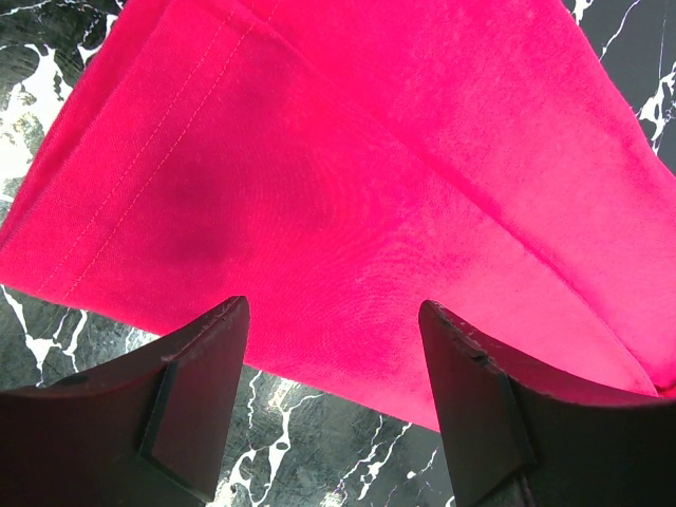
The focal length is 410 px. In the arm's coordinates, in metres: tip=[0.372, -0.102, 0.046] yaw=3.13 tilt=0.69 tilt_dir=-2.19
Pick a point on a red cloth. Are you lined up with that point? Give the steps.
Red cloth: pixel (341, 163)
Spot straight below the gripper: (302, 281)
Gap right in the picture ≈ 0.016 m
Gap up in the picture ≈ 0.049 m
Picture right, in the arm's axes = (cos(yaw), sin(yaw)) = (cos(3.13), sin(3.13)) = (-1.000, 0.012)
Picture up, in the arm's axes = (-sin(yaw), cos(yaw)) = (-0.012, -1.000)
Move = gap right · picture right + gap up · picture up = 0.016 · (-1.000, 0.012) + 0.049 · (-0.012, -1.000) = (-0.017, -0.049) m
Goal = tip + move = (0.372, -0.102) + (-0.017, -0.049) = (0.355, -0.151) m
Length of the move = √((-0.017)² + (-0.049)²) = 0.052 m
Lined up (within 0.02 m)? 0.052 ≥ 0.02, so no
